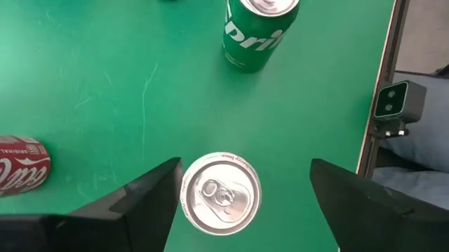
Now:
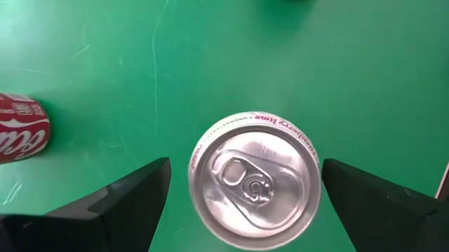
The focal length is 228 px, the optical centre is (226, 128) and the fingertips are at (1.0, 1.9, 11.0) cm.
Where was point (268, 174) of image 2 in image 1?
[229, 189]
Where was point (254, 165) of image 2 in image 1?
[221, 183]
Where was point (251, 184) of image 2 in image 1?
[220, 195]
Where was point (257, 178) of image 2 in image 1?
[223, 191]
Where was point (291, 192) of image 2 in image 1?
[243, 199]
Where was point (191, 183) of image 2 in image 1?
[183, 196]
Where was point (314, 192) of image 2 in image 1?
[256, 199]
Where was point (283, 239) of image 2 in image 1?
[238, 229]
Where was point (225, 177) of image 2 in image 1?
[204, 191]
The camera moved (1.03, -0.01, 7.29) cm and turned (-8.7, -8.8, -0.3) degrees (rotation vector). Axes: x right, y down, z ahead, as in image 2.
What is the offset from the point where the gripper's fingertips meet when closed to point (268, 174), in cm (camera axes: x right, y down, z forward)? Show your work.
Same point in image 1: (229, 189)
Lens distortion: small
Without the rotation = (229, 189) rotated by (8.7, 8.8, 0.3) degrees = (264, 154)
Disparity in y = 154 − 174 = -20 px
Pixels from centre = 154 − 128 = 26 px
Depth = (focal length × move down − pixels from centre × move ahead) ÷ disparity = (228 × (-0.01) − 26 × 7.29) ÷ (-20) = (-2.28 − 189.54) ÷ (-20) = -191.82 ÷ (-20) = 9.6 cm
Right of the camera = (x − centre x) × depth ÷ focal length = (268 − 226) × 9.6 ÷ 228 = 1.8 cm
Down from the camera = (y − centre y) × depth ÷ focal length = (174 − 128) × 9.6 ÷ 228 = 1.9 cm
Offset = (right, down, depth) − fingertips = (1.8, 1.9, 9.6) − (1.0, 1.9, 11.0) = (0.8, 0.0, -1.4) cm
Is that point where the fingertips would close? yes
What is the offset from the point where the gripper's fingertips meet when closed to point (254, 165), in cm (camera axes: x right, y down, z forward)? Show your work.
Same point in image 1: (221, 183)
Lens distortion: small
Without the rotation = (221, 183) rotated by (8.7, 8.8, 0.3) degrees = (256, 148)
Disparity in y = 148 − 165 = -17 px
Pixels from centre = 148 − 128 = 20 px
Depth = (focal length × move down − pixels from centre × move ahead) ÷ disparity = (228 × (-0.01) − 20 × 7.29) ÷ (-17) = (-2.28 − 145.8) ÷ (-17) = -148.08 ÷ (-17) = 8.7 cm
Right of the camera = (x − centre x) × depth ÷ focal length = (254 − 226) × 8.7 ÷ 228 = 1.1 cm
Down from the camera = (y − centre y) × depth ÷ focal length = (165 − 128) × 8.7 ÷ 228 = 1.4 cm
Offset = (right, down, depth) − fingertips = (1.1, 1.4, 8.7) − (1.0, 1.9, 11.0) = (0.1, -0.5, -2.3) cm
Is that point where the fingertips would close? maybe
